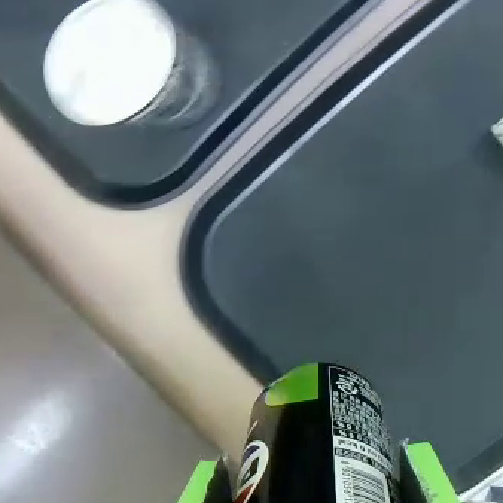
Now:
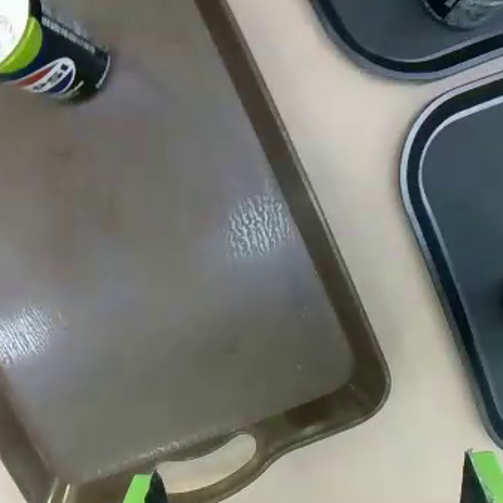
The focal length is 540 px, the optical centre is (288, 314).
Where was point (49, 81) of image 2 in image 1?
out of view
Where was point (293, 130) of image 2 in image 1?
[91, 283]
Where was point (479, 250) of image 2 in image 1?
[299, 332]
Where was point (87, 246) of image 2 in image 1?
out of view
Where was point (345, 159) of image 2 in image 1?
[143, 294]
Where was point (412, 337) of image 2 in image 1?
hidden
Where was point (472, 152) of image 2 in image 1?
[255, 242]
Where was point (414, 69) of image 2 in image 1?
[166, 189]
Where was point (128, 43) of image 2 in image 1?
out of view
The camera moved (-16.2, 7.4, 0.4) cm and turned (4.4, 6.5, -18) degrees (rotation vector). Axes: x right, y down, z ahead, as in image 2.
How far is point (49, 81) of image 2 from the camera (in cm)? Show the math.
In image 1: out of view, so can't triangulate
Depth ≈ 25.5 cm
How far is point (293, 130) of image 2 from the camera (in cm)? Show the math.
In image 1: (91, 283)
Lens distortion: too large to triangulate
Depth ≈ 32.3 cm
